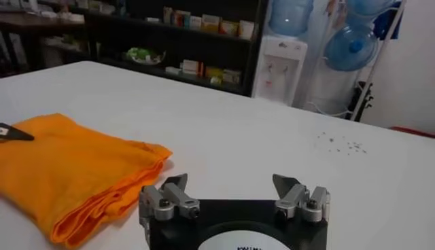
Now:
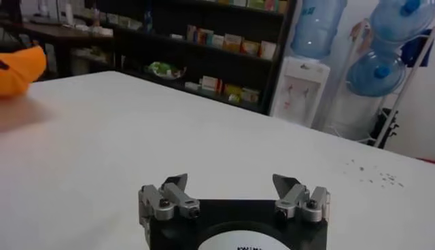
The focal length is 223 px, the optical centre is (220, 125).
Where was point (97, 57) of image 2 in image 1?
[70, 46]
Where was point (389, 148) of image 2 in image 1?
[366, 120]
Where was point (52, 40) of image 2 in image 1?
[17, 29]
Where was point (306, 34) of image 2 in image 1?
[284, 11]
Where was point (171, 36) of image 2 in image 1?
[147, 19]
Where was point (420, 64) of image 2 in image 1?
[391, 37]
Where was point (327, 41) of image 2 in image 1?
[304, 18]
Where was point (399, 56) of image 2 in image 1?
[372, 30]
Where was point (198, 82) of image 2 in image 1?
[178, 66]
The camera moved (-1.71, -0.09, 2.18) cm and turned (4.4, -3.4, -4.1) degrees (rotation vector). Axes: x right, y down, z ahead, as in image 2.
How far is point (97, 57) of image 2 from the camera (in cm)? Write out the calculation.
Match in image 1: (70, 46)
Lens distortion: small
Without the rotation = (70, 46) rotated by (-4.4, 3.4, 4.1) degrees = (97, 58)
Shift in y = 58 − 57 = 1 px, too small to triangulate
Depth ≈ 238.0 cm
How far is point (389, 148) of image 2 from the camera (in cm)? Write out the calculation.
Match in image 1: (366, 120)
Lens distortion: small
Without the rotation = (366, 120) rotated by (-4.4, 3.4, 4.1) degrees = (386, 149)
Shift in x = 386 − 389 = -3 px, too small to triangulate
Depth ≈ 176.2 cm
